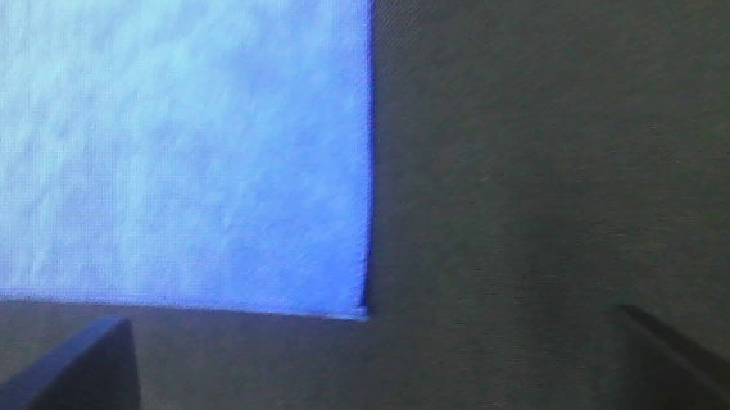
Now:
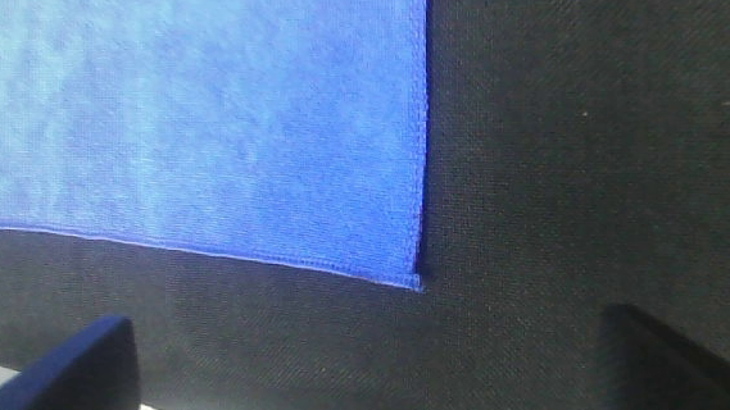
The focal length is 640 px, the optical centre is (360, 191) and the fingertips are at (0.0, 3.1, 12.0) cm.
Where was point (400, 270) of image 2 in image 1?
[350, 305]
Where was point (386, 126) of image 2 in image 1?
[339, 191]
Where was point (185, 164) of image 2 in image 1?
[166, 229]
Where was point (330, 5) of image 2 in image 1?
[297, 103]
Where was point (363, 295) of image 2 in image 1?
[317, 332]
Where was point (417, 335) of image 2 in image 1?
[361, 362]
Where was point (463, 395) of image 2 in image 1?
out of view
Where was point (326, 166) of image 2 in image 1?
[289, 225]
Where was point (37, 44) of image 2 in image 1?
[42, 133]
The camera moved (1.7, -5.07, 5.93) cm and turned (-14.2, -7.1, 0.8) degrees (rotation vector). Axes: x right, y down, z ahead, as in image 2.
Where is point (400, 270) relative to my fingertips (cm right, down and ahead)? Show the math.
In image 1: (350, 305)
Lens distortion: small
Corrected for the turn = (350, 305) rotated by (14.2, 7.1, -0.8) degrees = (430, 145)
Parallax in y = 145 - 270 = -125 px
Pixels from centre = 145 - 191 = -46 px
Depth = (focal length × move down - pixels from centre × move ahead) / parallax = (640 × (-5.07) - (-46) × 5.93) / (-125) = (-3244.8 - (-272.78)) / (-125) = -2972.02 / (-125) = 23.8 cm
Right of the camera = (x - centre x) × depth / focal length = (400 - 360) × 23.8 / 640 = 1.5 cm
Down from the camera = (y - centre y) × depth / focal length = (270 - 191) × 23.8 / 640 = 2.9 cm
Offset = (right, down, depth) - fingertips = (1.5, 2.9, 23.8) - (0.0, 3.1, 12.0) = (1.5, -0.2, 11.8) cm
Between the fingers? no
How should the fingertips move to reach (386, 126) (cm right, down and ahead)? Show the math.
In image 1: (339, 191)
Lens distortion: small
Corrected for the turn = (339, 191) rotated by (14.2, 7.1, -0.8) degrees = (418, 28)
Parallax in y = 28 - 126 = -98 px
Pixels from centre = 28 - 191 = -163 px
Depth = (focal length × move down - pixels from centre × move ahead) / parallax = (640 × (-5.07) - (-163) × 5.93) / (-98) = (-3244.8 - (-966.59)) / (-98) = -2278.21 / (-98) = 23.2 cm
Right of the camera = (x - centre x) × depth / focal length = (386 - 360) × 23.2 / 640 = 0.9 cm
Down from the camera = (y - centre y) × depth / focal length = (126 - 191) × 23.2 / 640 = -2.4 cm
Offset = (right, down, depth) - fingertips = (0.9, -2.4, 23.2) - (0.0, 3.1, 12.0) = (0.9, -5.5, 11.2) cm
Between the fingers? no
